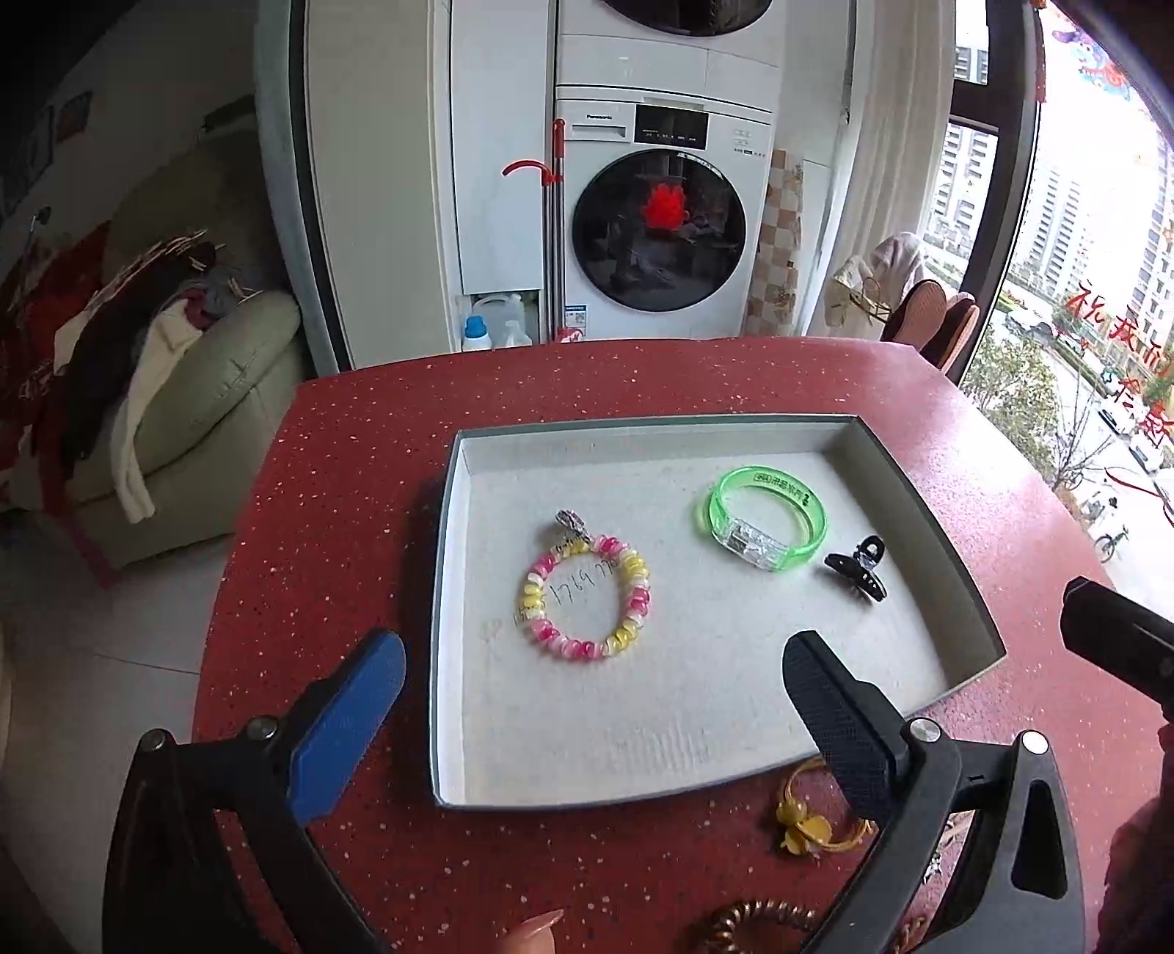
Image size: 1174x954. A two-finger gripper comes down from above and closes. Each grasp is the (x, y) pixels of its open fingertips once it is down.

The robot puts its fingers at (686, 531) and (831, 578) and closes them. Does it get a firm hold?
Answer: No

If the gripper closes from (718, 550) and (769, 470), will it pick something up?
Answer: Yes

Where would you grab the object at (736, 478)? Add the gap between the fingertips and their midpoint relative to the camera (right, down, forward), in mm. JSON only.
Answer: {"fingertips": [[697, 497], [831, 539]], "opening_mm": 90, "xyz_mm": [106, 10, 261]}

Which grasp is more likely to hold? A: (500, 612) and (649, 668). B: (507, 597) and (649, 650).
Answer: B

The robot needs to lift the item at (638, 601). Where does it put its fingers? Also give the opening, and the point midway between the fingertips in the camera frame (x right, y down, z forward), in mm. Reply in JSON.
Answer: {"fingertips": [[519, 569], [665, 608]], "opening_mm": 77, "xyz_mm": [-1, 44, 226]}

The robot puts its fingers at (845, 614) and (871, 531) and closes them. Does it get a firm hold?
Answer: Yes

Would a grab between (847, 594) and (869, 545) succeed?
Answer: Yes

